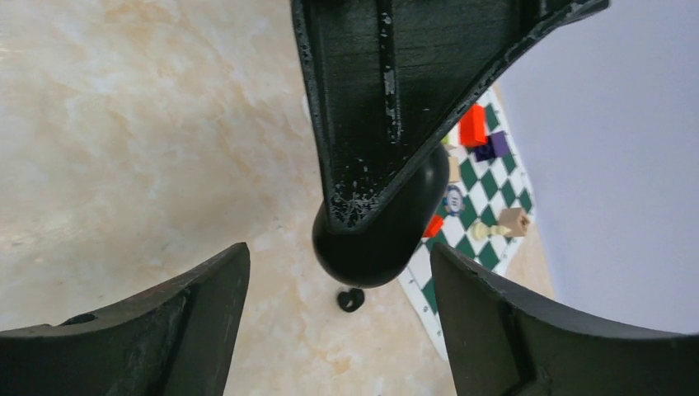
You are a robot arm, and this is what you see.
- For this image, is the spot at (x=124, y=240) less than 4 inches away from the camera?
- no
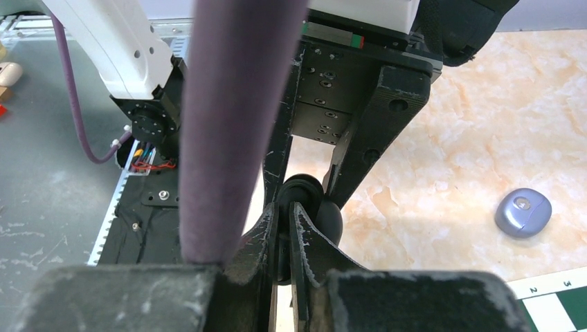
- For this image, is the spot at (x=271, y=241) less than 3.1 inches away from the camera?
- no
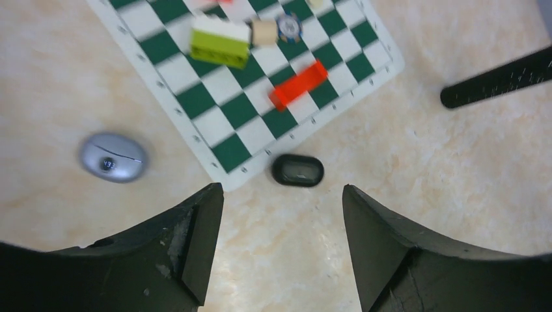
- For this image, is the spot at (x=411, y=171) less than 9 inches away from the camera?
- no
